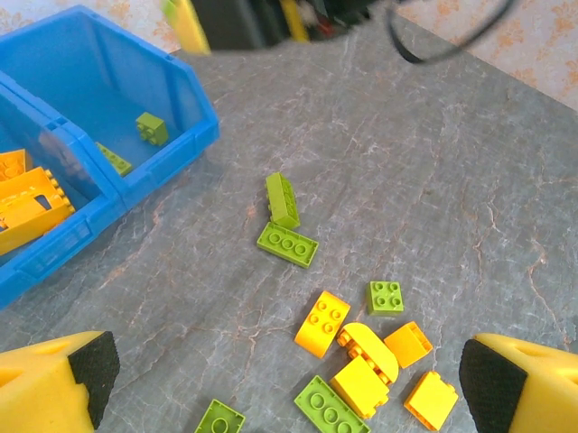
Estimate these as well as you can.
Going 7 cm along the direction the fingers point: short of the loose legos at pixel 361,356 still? yes
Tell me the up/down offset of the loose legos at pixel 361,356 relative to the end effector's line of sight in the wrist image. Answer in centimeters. down: 18.9 cm
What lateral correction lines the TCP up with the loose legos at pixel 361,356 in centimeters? right: 6.8 cm
